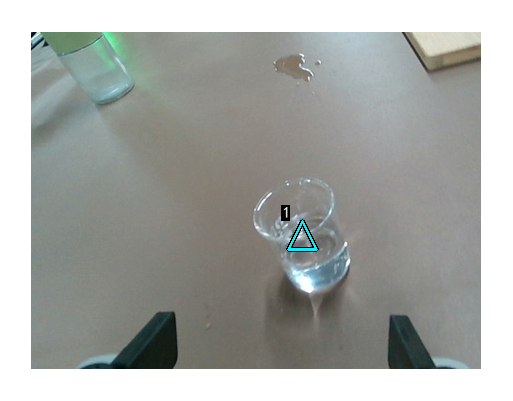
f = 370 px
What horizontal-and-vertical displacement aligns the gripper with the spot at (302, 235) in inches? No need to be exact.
0 to the right, then 1 up
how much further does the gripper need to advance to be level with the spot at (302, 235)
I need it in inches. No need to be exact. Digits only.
3
